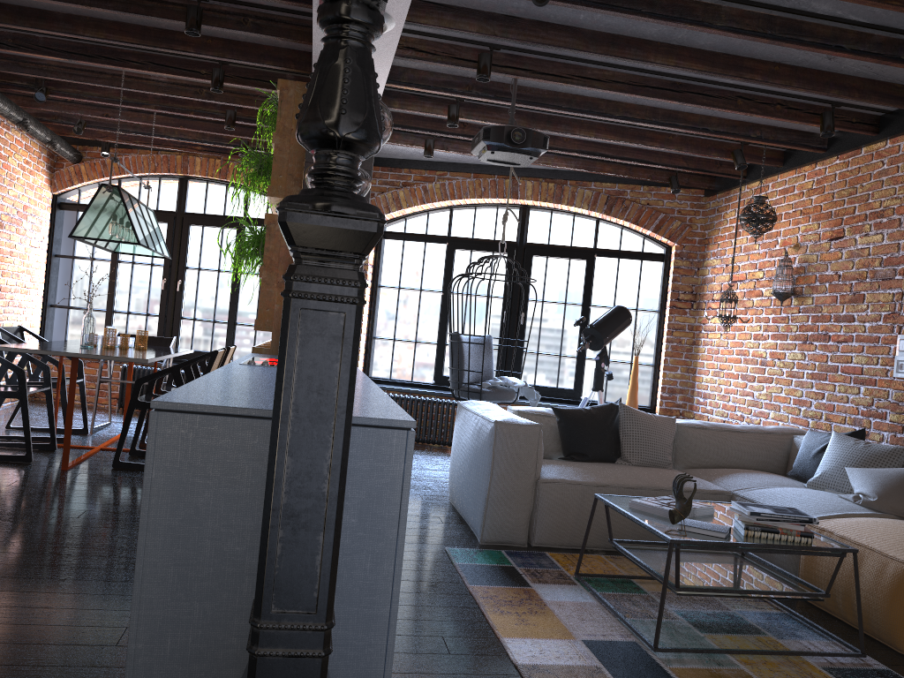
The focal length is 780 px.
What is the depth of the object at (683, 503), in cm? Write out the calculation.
Edge pixels: (685, 473), (678, 523)
Real size: about 18.6 cm
Size in pixels = sqrt((685 - 678)^2 + (523 - 473)^2) = 50 px
Distance = focal length * real size / size in pixels = 780 * 18.6 / 50 = 290.2 cm
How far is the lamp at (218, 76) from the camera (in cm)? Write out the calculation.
Edge pixels: (218, 63), (216, 93)
Real size: about 19.9 cm
Size in pixels = sqrt((218 - 216)^2 + (93 - 63)^2) = 30 px
Distance = focal length * real size / size in pixels = 780 * 19.9 / 30 = 517.4 cm
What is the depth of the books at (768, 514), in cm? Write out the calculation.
Edge pixels: (730, 509), (815, 518)
Real size: about 33.4 cm
Size in pixels = sqrt((815 - 730)^2 + (518 - 509)^2) = 85 px
Distance = focal length * real size / size in pixels = 780 * 33.4 / 85 = 306.5 cm
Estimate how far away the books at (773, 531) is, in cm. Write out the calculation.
Edge pixels: (732, 527), (812, 542)
Real size: about 31.7 cm
Size in pixels = sqrt((812 - 732)^2 + (542 - 527)^2) = 81 px
Distance = focal length * real size / size in pixels = 780 * 31.7 / 81 = 305.3 cm
